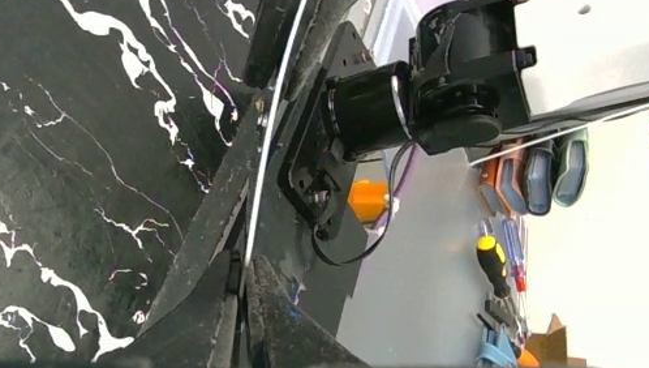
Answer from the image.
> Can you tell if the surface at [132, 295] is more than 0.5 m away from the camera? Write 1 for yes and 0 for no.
0
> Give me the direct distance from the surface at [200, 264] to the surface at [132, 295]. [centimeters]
about 5.0 cm
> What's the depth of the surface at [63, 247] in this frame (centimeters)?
about 22.7 cm
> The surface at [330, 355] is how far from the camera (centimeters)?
about 8.0 cm
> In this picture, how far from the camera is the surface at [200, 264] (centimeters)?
about 29.9 cm
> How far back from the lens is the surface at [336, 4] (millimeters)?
about 109 mm
